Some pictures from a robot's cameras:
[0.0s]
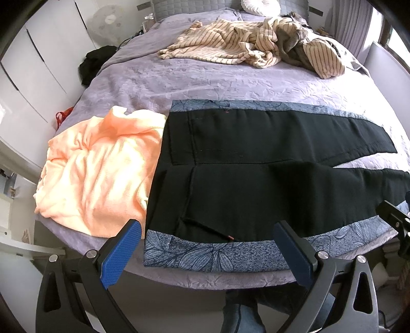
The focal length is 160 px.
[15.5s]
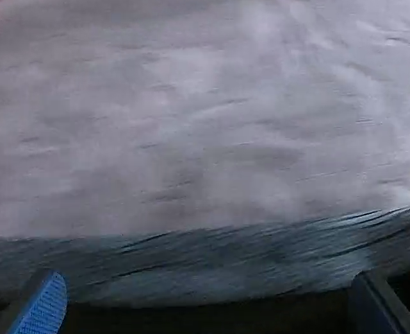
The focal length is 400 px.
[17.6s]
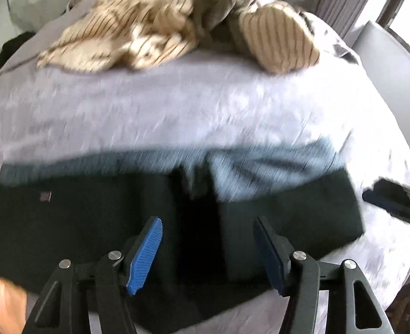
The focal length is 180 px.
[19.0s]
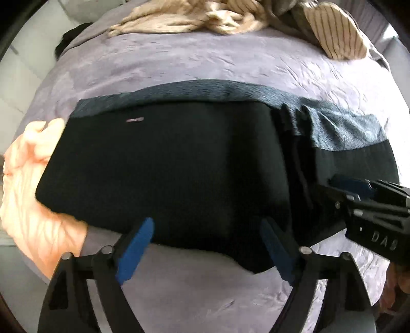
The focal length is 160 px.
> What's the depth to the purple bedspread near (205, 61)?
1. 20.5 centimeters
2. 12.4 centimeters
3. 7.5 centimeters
1
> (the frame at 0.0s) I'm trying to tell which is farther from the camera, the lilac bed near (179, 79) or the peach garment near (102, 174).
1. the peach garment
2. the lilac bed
2
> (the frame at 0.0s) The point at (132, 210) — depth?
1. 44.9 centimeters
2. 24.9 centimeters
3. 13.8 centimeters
2
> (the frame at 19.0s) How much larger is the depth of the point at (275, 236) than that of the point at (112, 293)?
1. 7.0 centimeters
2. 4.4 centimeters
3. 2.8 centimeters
2
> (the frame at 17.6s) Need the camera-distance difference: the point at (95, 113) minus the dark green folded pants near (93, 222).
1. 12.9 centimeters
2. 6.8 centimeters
2
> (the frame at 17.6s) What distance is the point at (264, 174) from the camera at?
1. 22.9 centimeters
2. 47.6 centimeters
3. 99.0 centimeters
1
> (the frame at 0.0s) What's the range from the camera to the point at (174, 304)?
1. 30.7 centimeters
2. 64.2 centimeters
2
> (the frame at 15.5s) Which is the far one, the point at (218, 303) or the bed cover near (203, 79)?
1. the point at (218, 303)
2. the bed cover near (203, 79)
2
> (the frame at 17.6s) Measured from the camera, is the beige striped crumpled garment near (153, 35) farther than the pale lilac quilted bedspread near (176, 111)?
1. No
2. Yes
2
